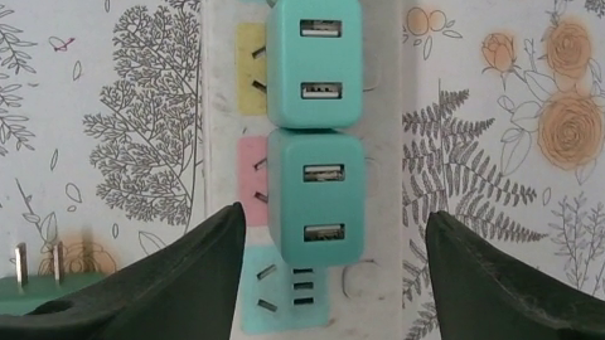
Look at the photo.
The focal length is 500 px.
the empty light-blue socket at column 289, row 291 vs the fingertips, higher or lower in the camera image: Lower.
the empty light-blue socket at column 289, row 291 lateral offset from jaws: Left: 1.8 centimetres.
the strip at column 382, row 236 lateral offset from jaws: Right: 1.9 centimetres.
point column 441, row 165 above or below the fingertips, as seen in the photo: Above.
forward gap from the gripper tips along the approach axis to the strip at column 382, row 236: 2.4 centimetres.
